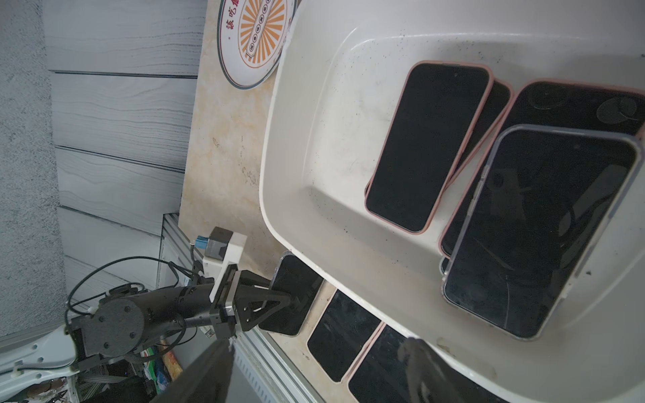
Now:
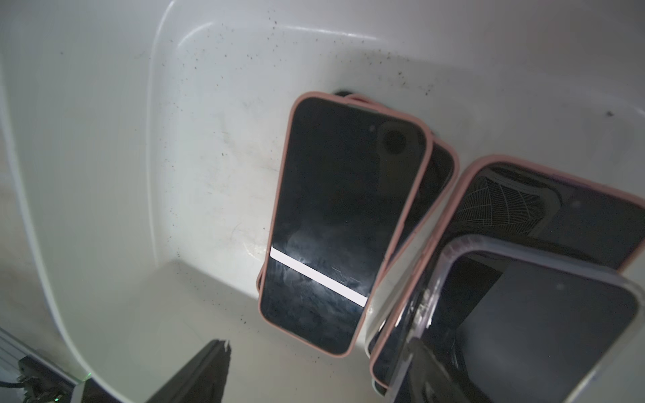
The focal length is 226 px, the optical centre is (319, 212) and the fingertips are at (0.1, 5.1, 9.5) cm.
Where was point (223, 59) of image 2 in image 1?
[369, 60]
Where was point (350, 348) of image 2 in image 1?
[425, 226]
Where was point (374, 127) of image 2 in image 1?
[457, 74]
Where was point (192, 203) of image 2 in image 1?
[330, 147]
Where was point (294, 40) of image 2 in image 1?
[413, 43]
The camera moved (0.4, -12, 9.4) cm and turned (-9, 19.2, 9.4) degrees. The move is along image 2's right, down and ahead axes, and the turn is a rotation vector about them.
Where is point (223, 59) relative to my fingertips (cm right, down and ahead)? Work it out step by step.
Match in image 1: (369, 60)
Lens distortion: small, but non-square pixels can throw off triangulation
Depth ≈ 14.9 cm
Right of the camera ≈ -6.3 cm
Down from the camera ≈ -9.4 cm
Offset = (right, down, depth) − fingertips = (-6.3, -9.4, 14.9) − (0.1, 5.1, 9.5) = (-6.4, -14.5, 5.4) cm
Between the fingers? no
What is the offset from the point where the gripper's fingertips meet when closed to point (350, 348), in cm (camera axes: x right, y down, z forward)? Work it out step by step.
Match in image 1: (425, 226)
Lens distortion: small
With the camera's turn undone = (425, 226) rotated by (9, -19.2, -9.4) degrees = (341, 180)
Shift in y = 180 − 348 = -168 px
Pixels from centre = 180 − 212 = -32 px
Depth = (focal length × move down − pixels from centre × move ahead) / shift = (226 × (-12) − (-32) × 9.4) / (-168) = (-2712 − (-300.8)) / (-168) = -2411.2 / (-168) = 14.4 cm
Right of the camera ≈ 2.0 cm
Down from the camera ≈ 8.1 cm
Offset = (right, down, depth) − fingertips = (2.0, 8.1, 14.4) − (0.1, 5.1, 9.5) = (1.9, 3.0, 4.9) cm
Between the fingers? no
